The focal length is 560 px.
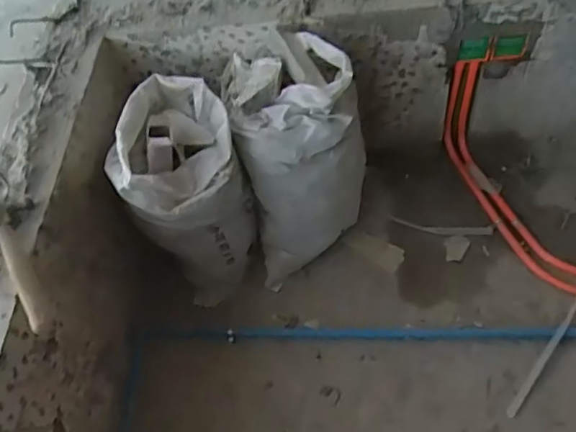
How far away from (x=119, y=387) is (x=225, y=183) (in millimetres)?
539

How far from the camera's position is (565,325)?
1.32 metres

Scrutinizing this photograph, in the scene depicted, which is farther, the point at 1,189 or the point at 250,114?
the point at 250,114

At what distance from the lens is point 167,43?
1.36 metres

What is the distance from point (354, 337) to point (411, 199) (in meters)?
0.42

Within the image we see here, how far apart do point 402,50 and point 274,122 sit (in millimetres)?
380

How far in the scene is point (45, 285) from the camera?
105.1 cm

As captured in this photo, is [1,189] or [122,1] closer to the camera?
[1,189]

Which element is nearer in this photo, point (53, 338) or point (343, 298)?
point (53, 338)

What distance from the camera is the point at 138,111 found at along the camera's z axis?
1246 millimetres

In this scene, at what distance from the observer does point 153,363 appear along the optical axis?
1366 millimetres

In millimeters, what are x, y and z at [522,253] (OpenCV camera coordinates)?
(598, 96, 1438)

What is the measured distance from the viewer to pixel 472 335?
1.36m

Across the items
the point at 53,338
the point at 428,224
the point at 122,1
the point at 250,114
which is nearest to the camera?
the point at 53,338

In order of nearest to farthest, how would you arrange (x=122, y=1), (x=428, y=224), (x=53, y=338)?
(x=53, y=338) → (x=122, y=1) → (x=428, y=224)

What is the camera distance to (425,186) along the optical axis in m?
1.58

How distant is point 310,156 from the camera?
49.20 inches

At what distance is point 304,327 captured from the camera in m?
1.43

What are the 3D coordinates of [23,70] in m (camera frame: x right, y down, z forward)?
(-0.592, -0.326, 1.260)

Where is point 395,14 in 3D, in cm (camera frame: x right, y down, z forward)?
(24.1, -45.1, 126.2)

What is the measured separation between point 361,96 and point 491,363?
736mm

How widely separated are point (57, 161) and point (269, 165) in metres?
0.44

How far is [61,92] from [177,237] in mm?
412
